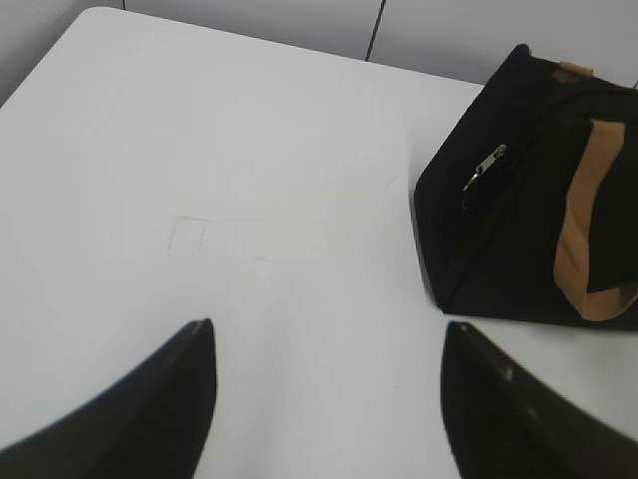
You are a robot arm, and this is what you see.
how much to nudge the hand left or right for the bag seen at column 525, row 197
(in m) Probably 0.129 meters right.
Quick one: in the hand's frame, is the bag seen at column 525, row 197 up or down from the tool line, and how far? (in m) It's 0.022 meters down in the gripper's frame.
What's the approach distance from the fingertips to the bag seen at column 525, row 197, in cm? That'd be 20.6 centimeters.
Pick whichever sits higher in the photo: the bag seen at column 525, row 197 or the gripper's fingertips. The bag seen at column 525, row 197 is higher in the photo.
